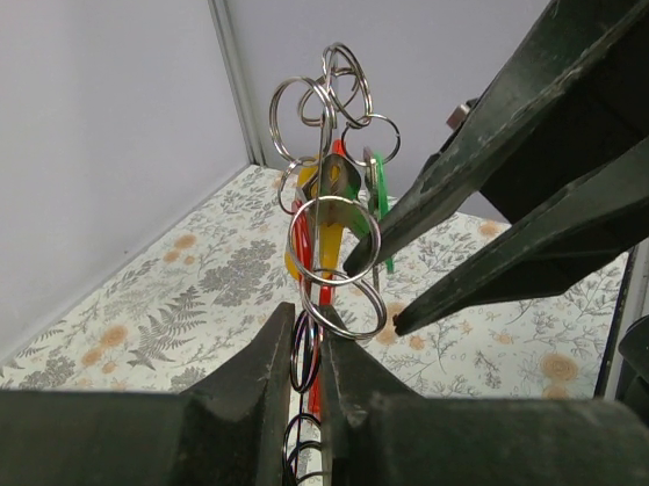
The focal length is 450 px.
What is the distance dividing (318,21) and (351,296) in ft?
1.498

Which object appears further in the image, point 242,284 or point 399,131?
point 399,131

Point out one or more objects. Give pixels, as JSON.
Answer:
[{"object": "red strap", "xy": [324, 288]}]

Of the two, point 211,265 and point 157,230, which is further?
point 157,230

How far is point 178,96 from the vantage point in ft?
2.655

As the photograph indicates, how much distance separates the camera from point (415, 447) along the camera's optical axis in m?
0.032

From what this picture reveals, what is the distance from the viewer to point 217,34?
0.846 metres

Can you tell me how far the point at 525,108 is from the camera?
0.117m

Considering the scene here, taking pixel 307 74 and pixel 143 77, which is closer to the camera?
pixel 143 77

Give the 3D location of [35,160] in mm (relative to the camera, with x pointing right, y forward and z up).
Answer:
(-412, 629, 117)

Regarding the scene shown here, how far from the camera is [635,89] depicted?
0.131 metres

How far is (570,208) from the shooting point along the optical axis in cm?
11.3

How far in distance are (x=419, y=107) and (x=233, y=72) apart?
38.0 cm

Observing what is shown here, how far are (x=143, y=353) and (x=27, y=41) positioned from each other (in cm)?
44.3

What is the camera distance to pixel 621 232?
141 millimetres

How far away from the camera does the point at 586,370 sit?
515 mm

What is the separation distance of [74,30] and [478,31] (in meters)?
0.566

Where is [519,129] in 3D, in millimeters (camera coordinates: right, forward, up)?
(52, 121, 30)
